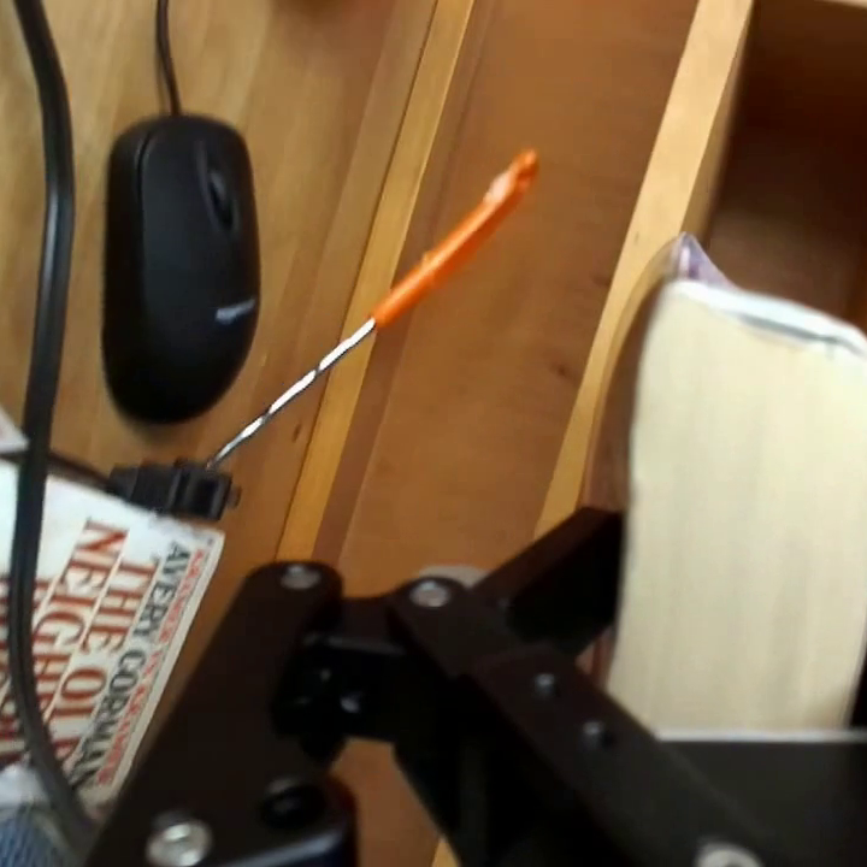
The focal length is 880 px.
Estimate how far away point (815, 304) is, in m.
0.435
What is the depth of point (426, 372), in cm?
47.3
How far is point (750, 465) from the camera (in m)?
0.129
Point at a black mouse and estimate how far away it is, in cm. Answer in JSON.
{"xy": [183, 245], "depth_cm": 27.7}
